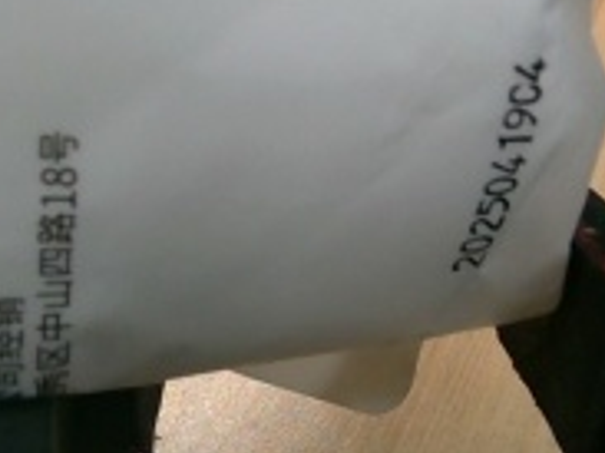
Tell me how far it is between the pouch located at column 61, row 87 and the surface at column 514, row 200. In millimetres, please. Return JSON.
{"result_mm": 41}
Say how far the surface at column 104, row 428 is from the surface at column 457, row 219. In millimetres, please. Return JSON.
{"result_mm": 39}
Let me know whether the pouch located at column 61, row 87 is farther from the camera than 100 millimeters. Return JSON.
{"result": false}
Depth reading at the surface at column 143, row 378 (millimetres)? Return JSON.
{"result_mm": 68}
Compute the norm of the vector from the surface at column 143, row 378 to the surface at column 352, row 414. In millimetres, please. Return JSON.
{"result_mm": 95}
